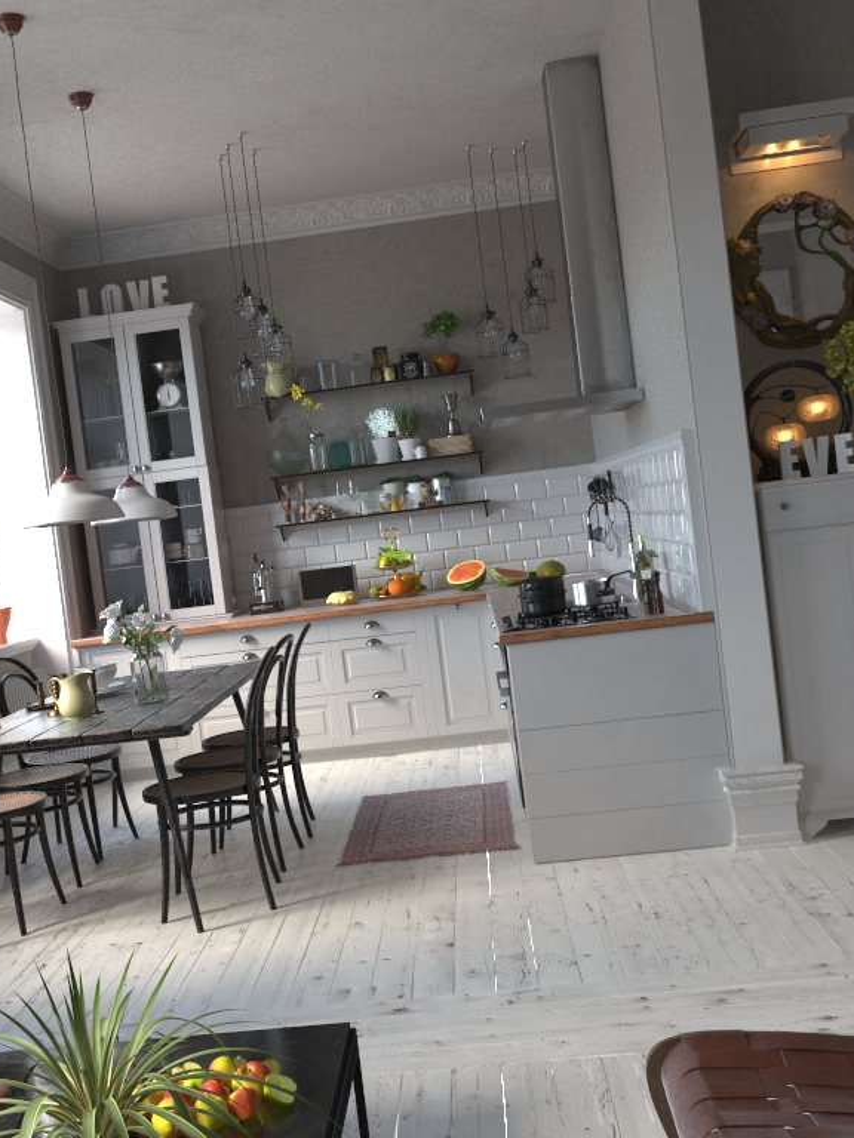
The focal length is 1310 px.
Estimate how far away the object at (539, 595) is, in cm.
502.0
